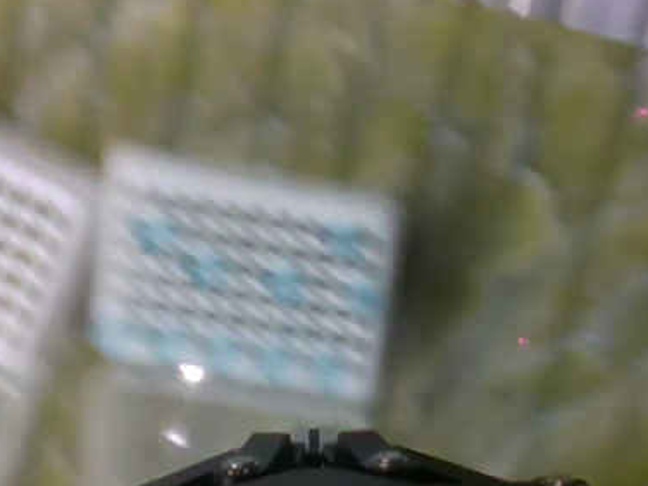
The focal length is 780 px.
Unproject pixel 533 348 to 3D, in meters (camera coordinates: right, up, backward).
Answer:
(0.101, -0.051, -0.374)

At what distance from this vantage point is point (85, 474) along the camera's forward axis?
0.386 metres

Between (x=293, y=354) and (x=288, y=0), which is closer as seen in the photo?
(x=293, y=354)

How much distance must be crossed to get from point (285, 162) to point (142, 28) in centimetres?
8.9

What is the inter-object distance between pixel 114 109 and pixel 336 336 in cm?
14.9

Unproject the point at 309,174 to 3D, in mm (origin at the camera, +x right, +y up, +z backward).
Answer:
(-7, 32, -362)

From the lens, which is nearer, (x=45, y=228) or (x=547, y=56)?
(x=45, y=228)

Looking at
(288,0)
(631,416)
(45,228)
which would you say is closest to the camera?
(45,228)

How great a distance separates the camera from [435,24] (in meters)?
0.351

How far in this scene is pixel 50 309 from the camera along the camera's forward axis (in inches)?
12.41

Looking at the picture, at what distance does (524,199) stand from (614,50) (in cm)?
7.8

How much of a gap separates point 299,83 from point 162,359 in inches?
5.40

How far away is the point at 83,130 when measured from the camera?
1.181ft

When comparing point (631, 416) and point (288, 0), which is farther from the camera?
point (631, 416)

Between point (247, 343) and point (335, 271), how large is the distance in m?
0.046

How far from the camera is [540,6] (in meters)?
0.351

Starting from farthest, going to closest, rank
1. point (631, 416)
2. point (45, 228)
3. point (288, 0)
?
point (631, 416) > point (288, 0) > point (45, 228)

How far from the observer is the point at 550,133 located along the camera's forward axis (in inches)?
14.11

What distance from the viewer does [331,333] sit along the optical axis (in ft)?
1.031

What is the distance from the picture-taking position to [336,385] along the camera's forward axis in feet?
1.036

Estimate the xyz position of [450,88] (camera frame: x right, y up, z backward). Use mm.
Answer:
(58, 71, -356)

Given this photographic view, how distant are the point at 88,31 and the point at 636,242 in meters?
0.271

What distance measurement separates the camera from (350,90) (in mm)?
356
